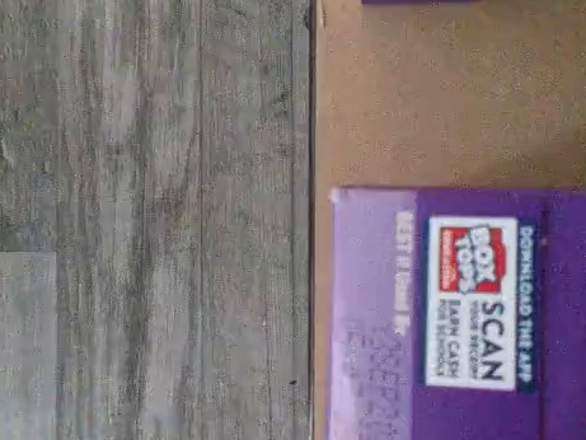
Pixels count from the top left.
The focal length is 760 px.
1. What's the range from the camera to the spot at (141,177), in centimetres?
about 39.5 centimetres
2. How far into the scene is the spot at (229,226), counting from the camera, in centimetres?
about 39.1 centimetres
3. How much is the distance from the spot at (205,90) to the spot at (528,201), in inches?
about 11.8 inches
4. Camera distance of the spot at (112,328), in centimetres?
about 39.3 centimetres
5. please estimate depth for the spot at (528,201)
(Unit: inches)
about 4.4 inches
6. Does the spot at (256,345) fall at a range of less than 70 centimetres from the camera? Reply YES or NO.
YES
